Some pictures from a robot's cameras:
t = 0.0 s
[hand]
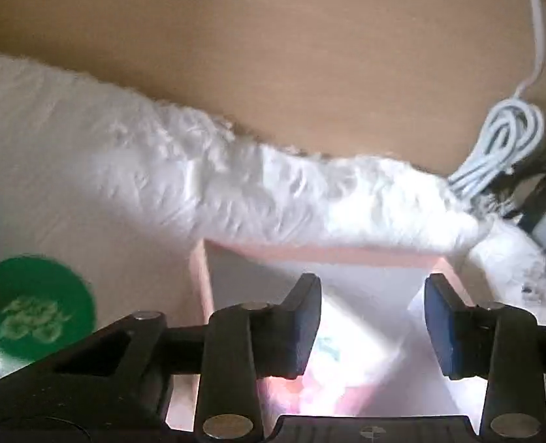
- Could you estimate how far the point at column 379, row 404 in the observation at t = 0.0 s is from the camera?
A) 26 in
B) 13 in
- B) 13 in
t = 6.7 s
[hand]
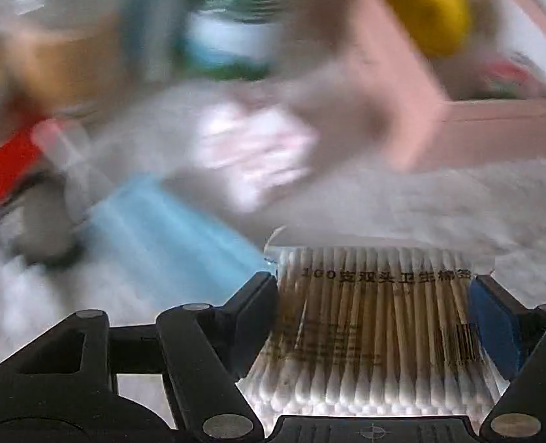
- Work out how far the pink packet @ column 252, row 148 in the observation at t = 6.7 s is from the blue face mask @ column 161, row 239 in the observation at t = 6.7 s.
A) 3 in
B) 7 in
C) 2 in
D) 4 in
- A) 3 in
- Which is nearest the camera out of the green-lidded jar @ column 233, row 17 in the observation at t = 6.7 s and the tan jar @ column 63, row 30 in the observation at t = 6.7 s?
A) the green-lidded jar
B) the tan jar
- B) the tan jar
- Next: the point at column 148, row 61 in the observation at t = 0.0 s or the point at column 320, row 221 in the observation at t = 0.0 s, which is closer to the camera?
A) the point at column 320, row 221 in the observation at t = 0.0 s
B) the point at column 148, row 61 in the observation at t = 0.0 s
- B) the point at column 148, row 61 in the observation at t = 0.0 s
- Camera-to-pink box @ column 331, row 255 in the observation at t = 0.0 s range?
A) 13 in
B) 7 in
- A) 13 in
